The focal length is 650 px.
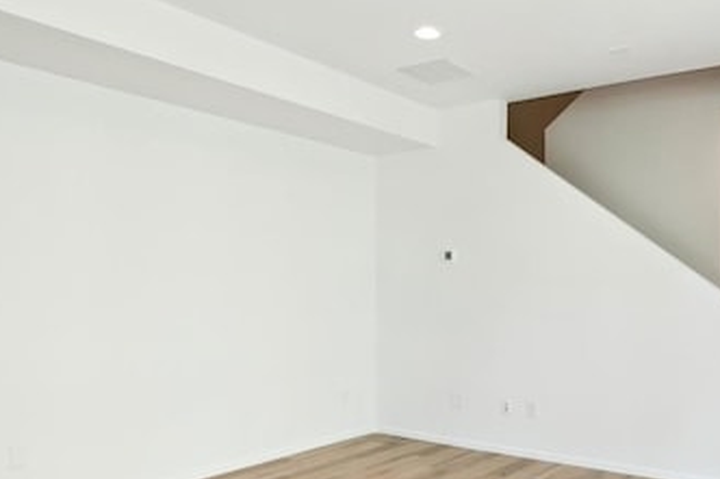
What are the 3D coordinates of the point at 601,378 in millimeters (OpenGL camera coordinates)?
(1824, -1045, -4582)

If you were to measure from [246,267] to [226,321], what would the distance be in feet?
1.42

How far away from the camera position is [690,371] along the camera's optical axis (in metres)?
4.14

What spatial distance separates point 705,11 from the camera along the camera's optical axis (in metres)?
3.38

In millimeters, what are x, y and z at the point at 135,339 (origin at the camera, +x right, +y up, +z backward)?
(-1399, -657, -4437)

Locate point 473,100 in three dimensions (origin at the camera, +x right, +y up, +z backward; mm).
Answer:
(970, 1143, -5369)

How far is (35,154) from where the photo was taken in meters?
4.09

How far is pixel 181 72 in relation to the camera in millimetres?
3985

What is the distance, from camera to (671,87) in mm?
5522

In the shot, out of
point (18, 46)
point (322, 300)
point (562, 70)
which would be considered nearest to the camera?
point (18, 46)

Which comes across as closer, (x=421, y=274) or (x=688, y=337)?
(x=688, y=337)

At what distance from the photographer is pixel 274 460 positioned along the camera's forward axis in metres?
5.07

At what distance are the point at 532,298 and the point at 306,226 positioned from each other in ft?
6.41

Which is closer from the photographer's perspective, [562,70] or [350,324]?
[562,70]

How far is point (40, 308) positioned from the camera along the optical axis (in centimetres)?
405

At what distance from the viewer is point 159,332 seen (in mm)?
4558

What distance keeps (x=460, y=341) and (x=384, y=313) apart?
34.1 inches

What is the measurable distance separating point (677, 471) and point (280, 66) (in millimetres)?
3837

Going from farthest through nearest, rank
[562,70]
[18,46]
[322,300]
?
[322,300]
[562,70]
[18,46]

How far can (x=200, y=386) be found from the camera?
474cm

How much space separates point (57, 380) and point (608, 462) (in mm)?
3670

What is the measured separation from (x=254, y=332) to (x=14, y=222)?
1769mm

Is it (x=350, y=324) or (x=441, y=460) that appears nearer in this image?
(x=441, y=460)
